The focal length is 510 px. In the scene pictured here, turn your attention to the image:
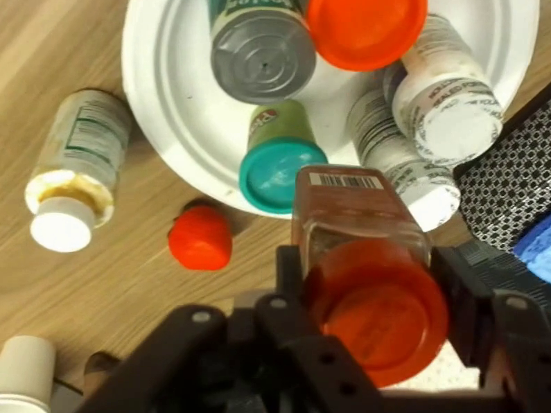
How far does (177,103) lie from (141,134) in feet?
0.130

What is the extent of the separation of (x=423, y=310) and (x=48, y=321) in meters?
0.393

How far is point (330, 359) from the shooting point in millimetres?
96

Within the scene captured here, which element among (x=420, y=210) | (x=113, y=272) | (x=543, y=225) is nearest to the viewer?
(x=420, y=210)

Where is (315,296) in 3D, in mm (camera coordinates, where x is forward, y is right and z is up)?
(149, 12, -26)

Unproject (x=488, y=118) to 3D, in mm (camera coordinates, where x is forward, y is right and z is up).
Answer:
(221, 92, 38)

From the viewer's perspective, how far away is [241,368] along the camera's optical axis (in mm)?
117

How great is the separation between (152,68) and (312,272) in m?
0.161

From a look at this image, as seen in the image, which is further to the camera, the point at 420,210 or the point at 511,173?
the point at 511,173

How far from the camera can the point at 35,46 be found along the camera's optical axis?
0.896 ft

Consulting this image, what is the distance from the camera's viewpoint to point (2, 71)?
0.923ft

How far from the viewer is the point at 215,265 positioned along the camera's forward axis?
0.345 meters

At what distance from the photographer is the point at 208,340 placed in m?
0.110

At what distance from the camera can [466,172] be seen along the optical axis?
337mm

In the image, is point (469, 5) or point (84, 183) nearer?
point (84, 183)

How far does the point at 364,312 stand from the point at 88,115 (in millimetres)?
195

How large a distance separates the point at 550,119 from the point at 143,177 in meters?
0.254

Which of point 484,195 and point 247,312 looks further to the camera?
point 484,195

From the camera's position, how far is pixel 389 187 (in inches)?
8.37

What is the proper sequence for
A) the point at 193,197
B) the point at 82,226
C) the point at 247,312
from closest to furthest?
the point at 247,312
the point at 82,226
the point at 193,197

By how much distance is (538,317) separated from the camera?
120mm

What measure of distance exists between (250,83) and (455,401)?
6.40 inches

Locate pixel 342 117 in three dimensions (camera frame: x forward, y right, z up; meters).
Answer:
(0.315, 0.041, 0.055)
